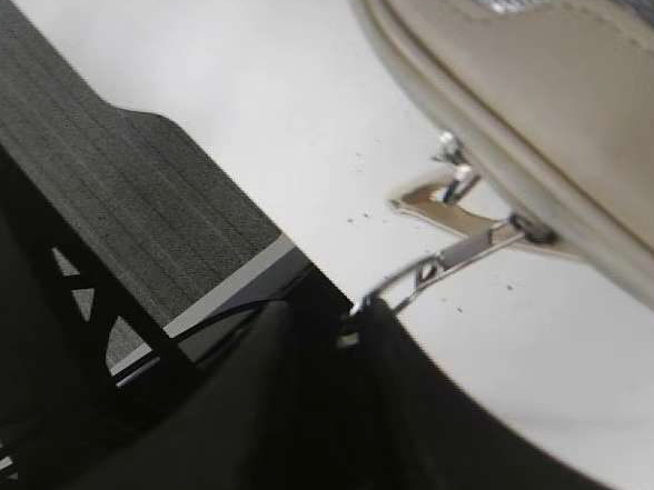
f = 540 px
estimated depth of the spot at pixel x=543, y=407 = 23.1 centimeters
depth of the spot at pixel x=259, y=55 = 25.8 centimeters
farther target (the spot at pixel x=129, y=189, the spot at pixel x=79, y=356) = the spot at pixel x=129, y=189
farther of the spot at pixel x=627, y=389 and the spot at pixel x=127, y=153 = the spot at pixel x=127, y=153
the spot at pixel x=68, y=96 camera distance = 138.9 centimeters
